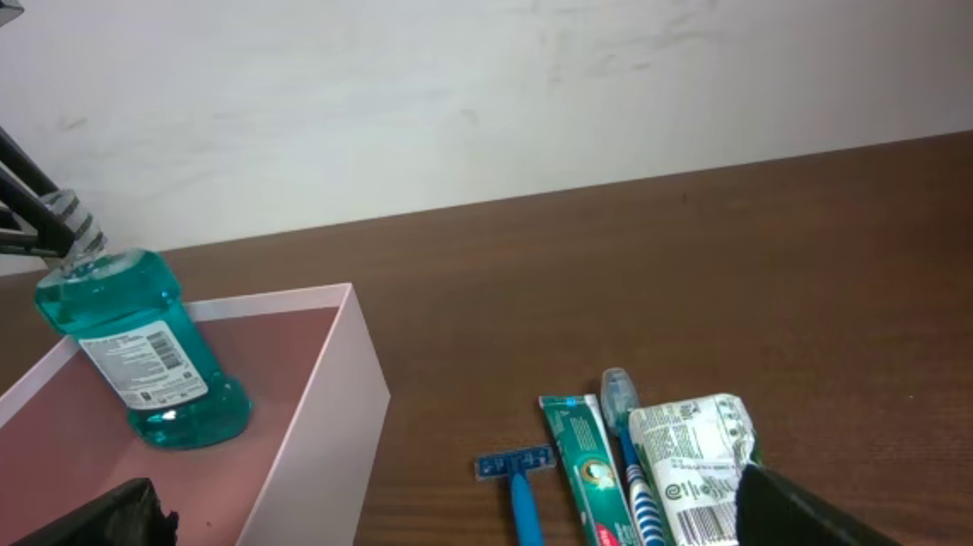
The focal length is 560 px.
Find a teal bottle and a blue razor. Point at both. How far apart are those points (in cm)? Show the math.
Teal bottle: pixel (108, 299), depth ≈ 29.2 cm
Blue razor: pixel (509, 466), depth ≈ 29.6 cm
Offset across the image ≈ 23.1 cm
Depth offset = 29.6 - 29.2 = 0.4 cm
Straight-line distance = √(offset across the image² + depth offset²) = √(23.1² + 0.4²) = 23.1 cm
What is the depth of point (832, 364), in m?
0.319
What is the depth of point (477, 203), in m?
0.625
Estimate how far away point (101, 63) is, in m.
0.591
